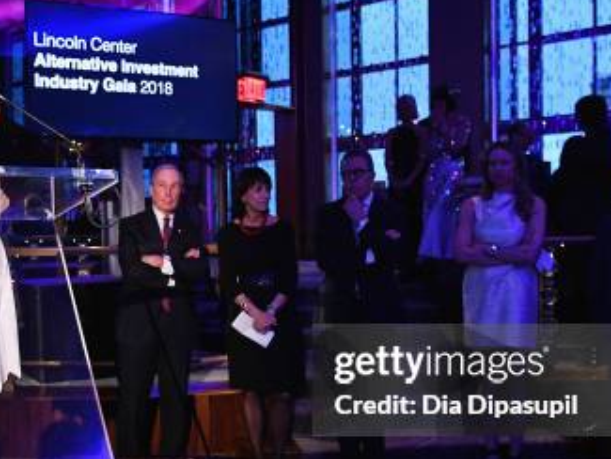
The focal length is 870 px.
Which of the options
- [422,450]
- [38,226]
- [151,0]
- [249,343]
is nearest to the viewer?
[38,226]

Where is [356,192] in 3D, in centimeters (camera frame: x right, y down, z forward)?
(21, -16, 380)

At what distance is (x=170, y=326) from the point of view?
11.4 feet

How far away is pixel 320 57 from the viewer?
474 inches

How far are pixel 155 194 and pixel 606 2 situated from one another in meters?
7.81

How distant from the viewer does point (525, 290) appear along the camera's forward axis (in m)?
3.92

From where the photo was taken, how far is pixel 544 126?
10.3m

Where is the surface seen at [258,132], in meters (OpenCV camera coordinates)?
(-0.70, -1.42, 12.76)

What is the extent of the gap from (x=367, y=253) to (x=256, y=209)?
505 mm

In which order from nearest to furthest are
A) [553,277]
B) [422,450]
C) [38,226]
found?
[38,226] → [422,450] → [553,277]

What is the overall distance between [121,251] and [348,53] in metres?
9.03

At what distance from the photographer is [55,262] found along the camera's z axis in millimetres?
1796

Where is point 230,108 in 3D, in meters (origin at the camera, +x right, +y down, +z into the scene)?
(-0.66, -1.06, 7.55)

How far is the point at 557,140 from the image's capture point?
404 inches

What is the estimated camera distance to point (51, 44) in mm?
6308

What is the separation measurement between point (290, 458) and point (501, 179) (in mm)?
1589

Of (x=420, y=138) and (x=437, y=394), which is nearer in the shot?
(x=437, y=394)

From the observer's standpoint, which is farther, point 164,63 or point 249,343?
point 164,63

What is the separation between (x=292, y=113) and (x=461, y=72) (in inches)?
108

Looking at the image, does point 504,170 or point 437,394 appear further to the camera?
point 437,394

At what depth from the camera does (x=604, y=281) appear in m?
3.48

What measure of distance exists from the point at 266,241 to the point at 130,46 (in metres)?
3.65

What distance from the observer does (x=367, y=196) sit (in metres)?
3.84
